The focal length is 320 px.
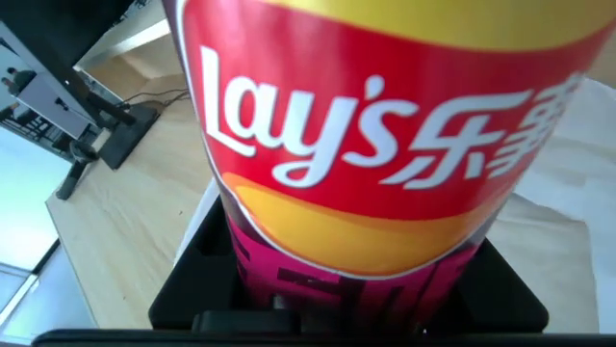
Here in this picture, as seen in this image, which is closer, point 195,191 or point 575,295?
point 575,295

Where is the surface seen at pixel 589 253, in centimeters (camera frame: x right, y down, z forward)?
(16.9, 4.8, 18.9)

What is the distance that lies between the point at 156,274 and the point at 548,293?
393mm

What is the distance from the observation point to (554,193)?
0.218 meters

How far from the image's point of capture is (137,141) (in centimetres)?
69.9

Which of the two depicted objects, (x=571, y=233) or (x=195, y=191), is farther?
(x=195, y=191)

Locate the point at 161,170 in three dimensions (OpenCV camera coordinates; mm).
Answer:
(-261, -5, 559)

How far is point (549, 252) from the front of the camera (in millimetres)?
198

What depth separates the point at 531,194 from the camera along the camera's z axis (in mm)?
225

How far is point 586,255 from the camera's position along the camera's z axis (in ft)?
0.618

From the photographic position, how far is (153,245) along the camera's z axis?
432mm

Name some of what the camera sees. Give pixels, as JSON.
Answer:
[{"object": "can", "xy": [386, 145]}]

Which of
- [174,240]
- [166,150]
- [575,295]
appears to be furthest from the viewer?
[166,150]

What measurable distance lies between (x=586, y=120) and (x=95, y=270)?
609 mm

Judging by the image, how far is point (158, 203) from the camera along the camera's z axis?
49.2 cm

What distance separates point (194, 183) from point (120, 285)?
0.166 metres

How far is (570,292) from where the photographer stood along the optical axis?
18.0 centimetres
